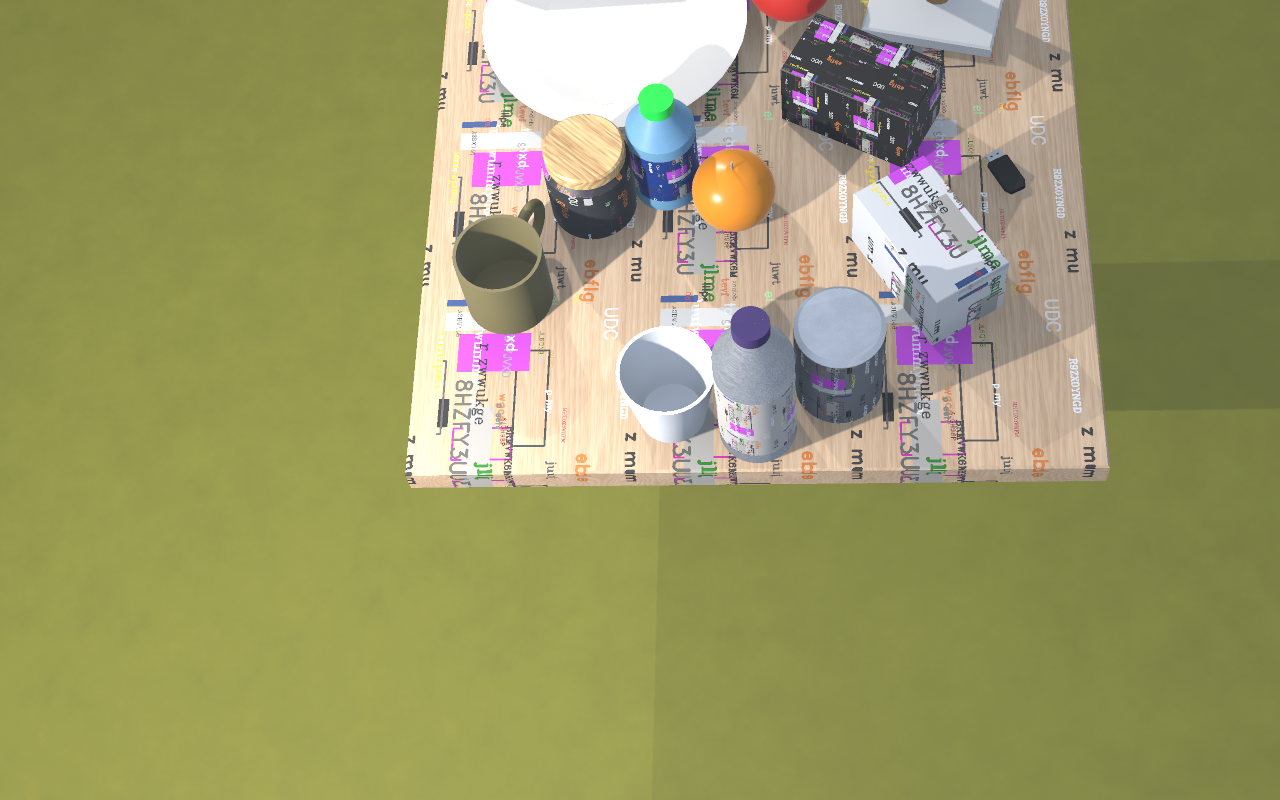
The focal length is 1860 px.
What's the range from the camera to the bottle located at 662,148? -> 1.58 m.
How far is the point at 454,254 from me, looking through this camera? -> 1.58 m.
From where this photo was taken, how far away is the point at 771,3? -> 1.70 m.
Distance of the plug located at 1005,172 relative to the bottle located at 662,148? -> 0.31 m.
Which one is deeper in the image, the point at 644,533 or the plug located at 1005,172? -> The point at 644,533.
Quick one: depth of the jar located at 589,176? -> 1.58 m.
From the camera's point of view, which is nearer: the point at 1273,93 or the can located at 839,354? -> The can located at 839,354.
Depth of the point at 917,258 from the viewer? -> 1.54 m.
